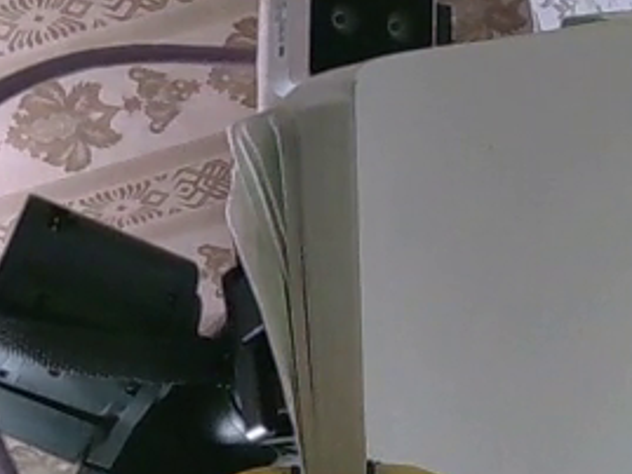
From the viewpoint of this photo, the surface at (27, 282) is 26.1 cm away.
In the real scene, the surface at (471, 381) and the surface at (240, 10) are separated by 43.6 cm, point to point.
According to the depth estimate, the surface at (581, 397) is 16.0 cm from the camera.
